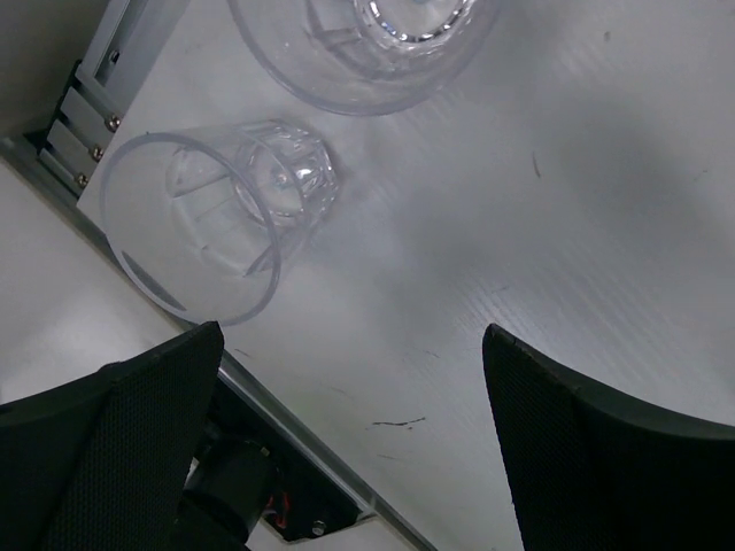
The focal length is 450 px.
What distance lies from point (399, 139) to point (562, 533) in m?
0.184

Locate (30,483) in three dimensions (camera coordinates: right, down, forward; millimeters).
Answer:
(-49, 30, 65)

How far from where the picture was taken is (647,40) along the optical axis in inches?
6.97

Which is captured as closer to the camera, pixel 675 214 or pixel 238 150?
pixel 675 214

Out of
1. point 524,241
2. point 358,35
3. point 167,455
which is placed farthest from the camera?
point 524,241

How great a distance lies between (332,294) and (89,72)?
0.204 metres

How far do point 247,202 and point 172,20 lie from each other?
104 mm

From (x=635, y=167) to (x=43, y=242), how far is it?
38.6 cm

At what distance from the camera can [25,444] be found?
64mm

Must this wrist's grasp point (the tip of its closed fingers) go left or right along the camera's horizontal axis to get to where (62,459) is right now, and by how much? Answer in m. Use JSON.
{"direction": "left", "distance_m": 0.043}

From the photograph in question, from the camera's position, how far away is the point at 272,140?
244 mm

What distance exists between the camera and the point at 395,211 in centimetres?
24.3

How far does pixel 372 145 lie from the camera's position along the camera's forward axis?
230 mm

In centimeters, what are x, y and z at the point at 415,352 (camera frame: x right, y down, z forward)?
(3.0, 4.6, 28.3)

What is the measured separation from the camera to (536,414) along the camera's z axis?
9.8 cm

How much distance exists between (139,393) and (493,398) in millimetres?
93

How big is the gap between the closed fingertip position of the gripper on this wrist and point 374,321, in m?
0.132

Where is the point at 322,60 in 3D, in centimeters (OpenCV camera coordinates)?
(-2.2, -10.6, 21.7)

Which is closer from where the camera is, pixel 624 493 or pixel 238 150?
pixel 624 493

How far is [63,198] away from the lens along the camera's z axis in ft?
1.032

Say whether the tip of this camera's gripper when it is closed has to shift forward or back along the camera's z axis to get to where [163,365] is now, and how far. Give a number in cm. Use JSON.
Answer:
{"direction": "back", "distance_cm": 4.3}

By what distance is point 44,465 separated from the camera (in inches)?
2.66

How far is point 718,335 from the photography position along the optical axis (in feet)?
0.727

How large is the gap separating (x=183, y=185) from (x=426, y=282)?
16.0 centimetres

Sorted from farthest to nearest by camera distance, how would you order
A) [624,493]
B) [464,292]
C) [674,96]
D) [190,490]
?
[190,490]
[464,292]
[674,96]
[624,493]

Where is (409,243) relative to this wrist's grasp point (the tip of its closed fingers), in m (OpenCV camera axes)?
(0.029, -0.036, 0.100)

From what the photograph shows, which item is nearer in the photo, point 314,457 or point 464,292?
point 464,292
